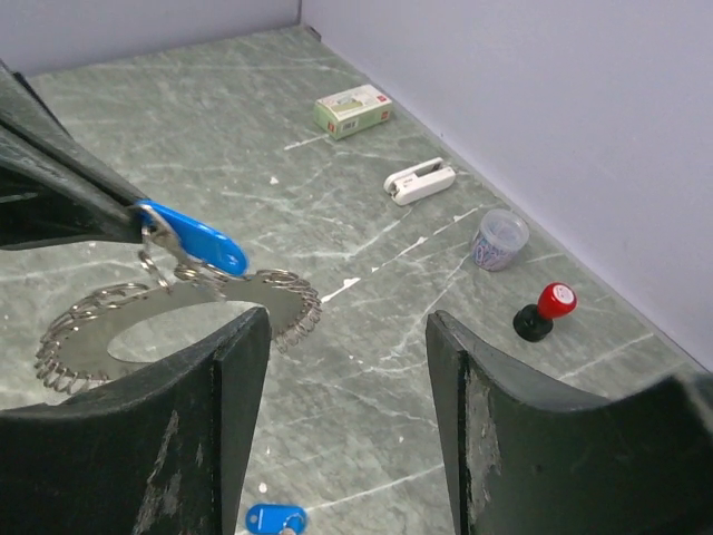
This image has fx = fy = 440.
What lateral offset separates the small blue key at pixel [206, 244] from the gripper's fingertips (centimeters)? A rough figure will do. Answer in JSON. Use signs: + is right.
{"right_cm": -5}

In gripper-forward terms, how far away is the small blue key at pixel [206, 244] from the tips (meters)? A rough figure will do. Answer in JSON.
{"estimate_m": 0.02}

